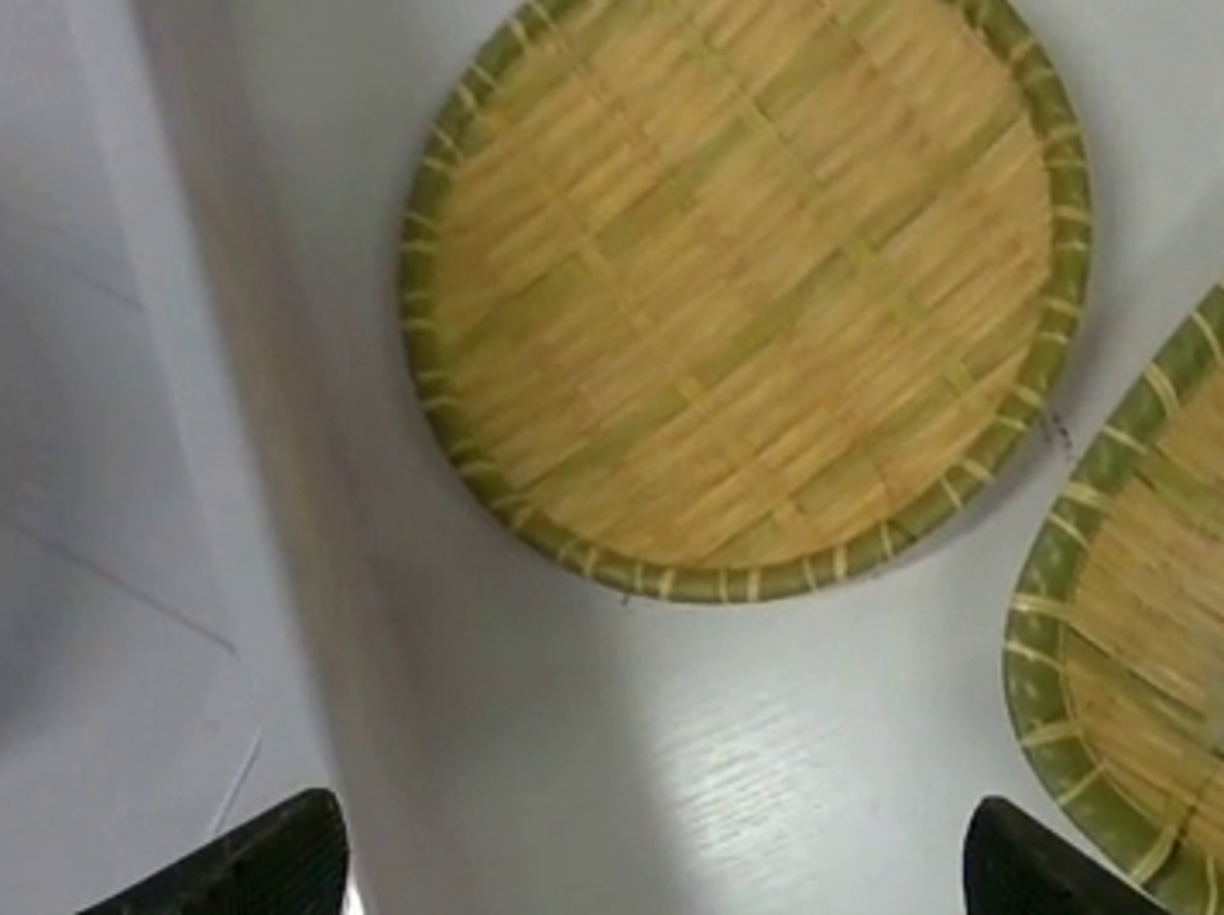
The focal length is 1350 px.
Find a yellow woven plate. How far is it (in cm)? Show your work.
Position in the image: (752, 210)
Edge pixels: (406, 253), (1088, 253)
Span in the image = 1088 - 406 = 682 px
True span: about 17.5 cm
Depth = focal length * true span / span in the image = 1350 * 17.5 / 682 = 34.6 cm
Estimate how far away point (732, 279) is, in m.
0.348
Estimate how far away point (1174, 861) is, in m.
0.300
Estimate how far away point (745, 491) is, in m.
0.341
